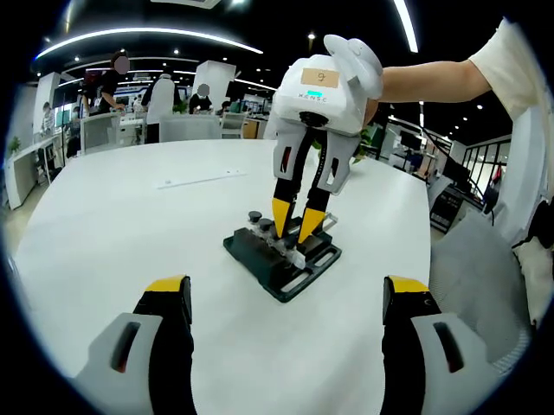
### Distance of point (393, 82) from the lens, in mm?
about 159 mm

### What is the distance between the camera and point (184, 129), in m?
about 1.066 m

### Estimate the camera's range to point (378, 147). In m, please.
about 1.674 m

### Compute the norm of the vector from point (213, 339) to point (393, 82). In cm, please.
about 35.1 cm

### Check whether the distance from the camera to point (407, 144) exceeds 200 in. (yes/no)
no

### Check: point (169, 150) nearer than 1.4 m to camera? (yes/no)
yes

